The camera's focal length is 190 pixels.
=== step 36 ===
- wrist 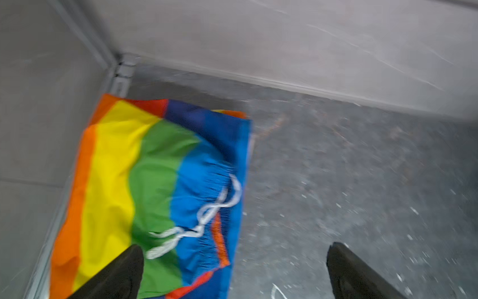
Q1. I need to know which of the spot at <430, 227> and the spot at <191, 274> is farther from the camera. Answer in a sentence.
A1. As for the spot at <430, 227> and the spot at <191, 274>, the farther away is the spot at <430, 227>.

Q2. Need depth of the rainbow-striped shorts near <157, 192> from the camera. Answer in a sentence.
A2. The picture puts the rainbow-striped shorts near <157, 192> at a depth of 0.252 m.

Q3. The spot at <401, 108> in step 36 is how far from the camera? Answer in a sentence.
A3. The distance from the camera to the spot at <401, 108> in step 36 is 0.461 m.

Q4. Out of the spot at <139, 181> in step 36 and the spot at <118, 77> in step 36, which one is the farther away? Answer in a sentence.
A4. Between the spot at <139, 181> in step 36 and the spot at <118, 77> in step 36, the one lying at greater depth is the spot at <118, 77> in step 36.

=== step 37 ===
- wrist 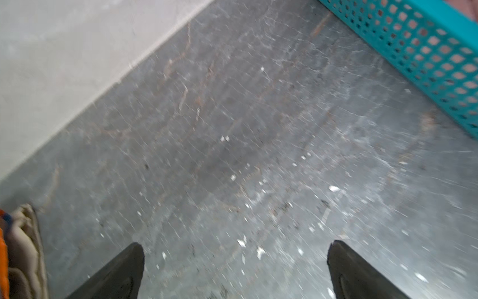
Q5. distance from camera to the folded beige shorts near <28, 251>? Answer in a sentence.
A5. The folded beige shorts near <28, 251> lie at roughly 0.314 m from the camera.

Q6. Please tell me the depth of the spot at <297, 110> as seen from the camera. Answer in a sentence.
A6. The camera is separated from the spot at <297, 110> by 0.249 m.

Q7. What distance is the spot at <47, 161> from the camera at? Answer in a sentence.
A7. The scene depth at the spot at <47, 161> is 0.353 m.

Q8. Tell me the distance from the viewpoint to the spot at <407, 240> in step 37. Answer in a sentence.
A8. The spot at <407, 240> in step 37 appears at a camera distance of 0.194 m.

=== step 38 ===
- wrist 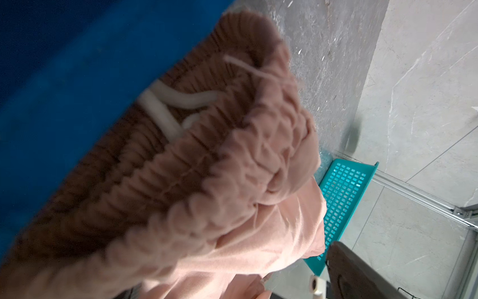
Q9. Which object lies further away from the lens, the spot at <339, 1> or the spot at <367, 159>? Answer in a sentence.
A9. From the camera's viewpoint, the farther of the spot at <339, 1> and the spot at <367, 159> is the spot at <367, 159>.

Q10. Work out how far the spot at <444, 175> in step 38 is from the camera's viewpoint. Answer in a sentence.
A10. The picture puts the spot at <444, 175> in step 38 at a depth of 0.577 m.

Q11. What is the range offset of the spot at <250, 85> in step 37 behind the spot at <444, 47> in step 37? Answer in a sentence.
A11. The spot at <250, 85> in step 37 is more remote from the camera than the spot at <444, 47> in step 37 by 0.113 m.

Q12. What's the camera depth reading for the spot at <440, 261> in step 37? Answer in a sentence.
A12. The distance between the lens and the spot at <440, 261> in step 37 is 0.185 m.

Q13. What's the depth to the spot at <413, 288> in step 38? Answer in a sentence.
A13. From where the picture was taken, the spot at <413, 288> in step 38 is about 0.637 m away.

